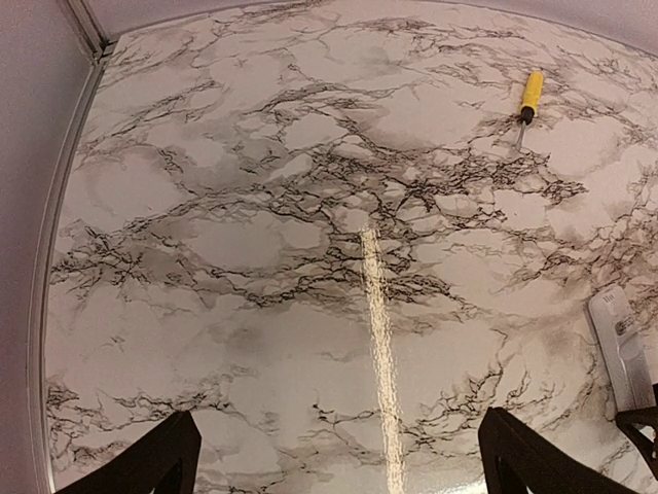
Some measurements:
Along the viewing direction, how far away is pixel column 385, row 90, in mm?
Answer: 327 mm.
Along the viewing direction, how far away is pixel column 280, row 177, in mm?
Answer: 290 mm.
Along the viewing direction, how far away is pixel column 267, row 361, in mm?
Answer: 242 mm.
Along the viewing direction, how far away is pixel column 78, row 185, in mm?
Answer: 287 mm.
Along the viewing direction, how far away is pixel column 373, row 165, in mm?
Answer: 296 mm.
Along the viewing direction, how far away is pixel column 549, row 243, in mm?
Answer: 277 mm.
